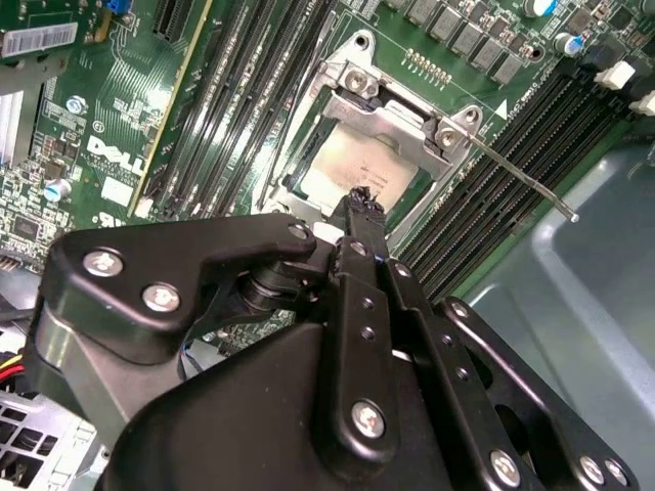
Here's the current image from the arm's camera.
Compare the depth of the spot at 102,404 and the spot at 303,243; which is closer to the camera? The spot at 102,404
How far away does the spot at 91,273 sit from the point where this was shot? Roughly 6.6 centimetres
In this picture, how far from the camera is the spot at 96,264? Roughly 6.9 centimetres
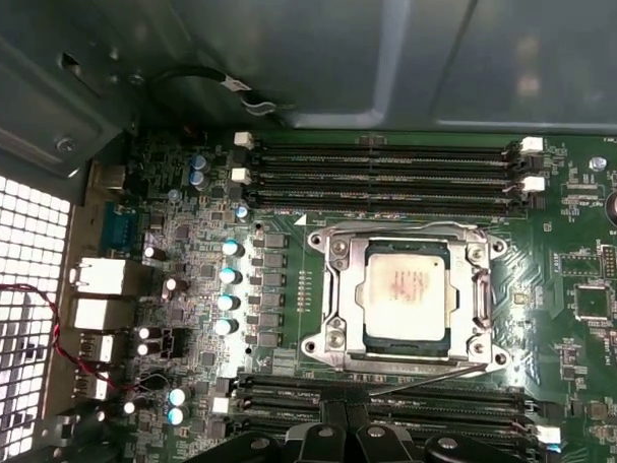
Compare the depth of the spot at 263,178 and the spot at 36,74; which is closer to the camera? The spot at 36,74
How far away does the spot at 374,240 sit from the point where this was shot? Roughly 21.1 centimetres
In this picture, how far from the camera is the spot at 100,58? Roughly 16.4 centimetres
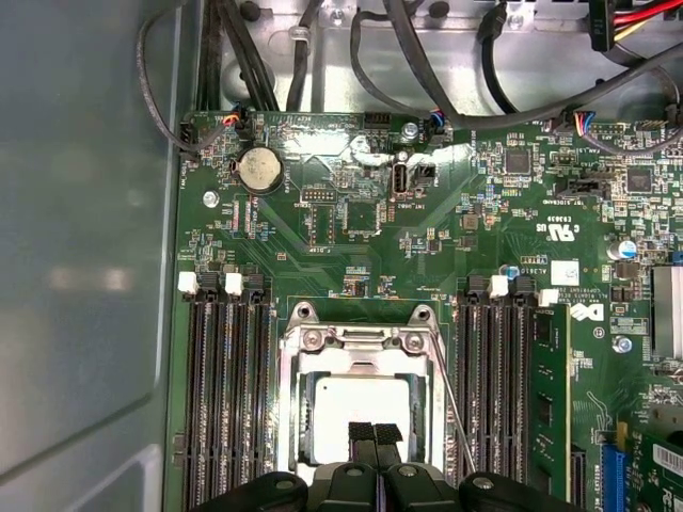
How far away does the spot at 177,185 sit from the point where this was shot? Roughly 20.4 centimetres
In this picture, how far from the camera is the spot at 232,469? Roughly 19.3 centimetres
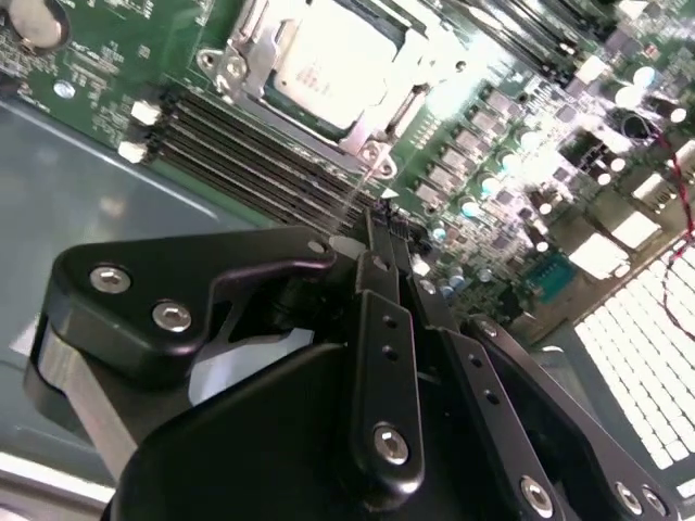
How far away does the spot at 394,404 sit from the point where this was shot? Roughly 7.1 centimetres
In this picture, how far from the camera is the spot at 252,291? Roughly 9.7 centimetres
